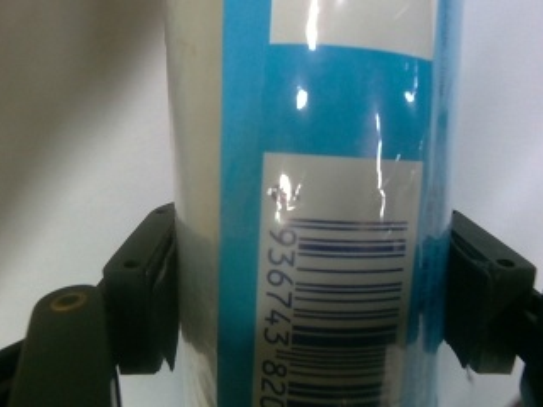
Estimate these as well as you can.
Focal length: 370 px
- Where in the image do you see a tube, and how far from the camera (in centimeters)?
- (331, 170), 4.9 centimetres
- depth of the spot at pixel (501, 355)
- 7.0 centimetres
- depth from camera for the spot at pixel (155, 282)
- 7.1 centimetres
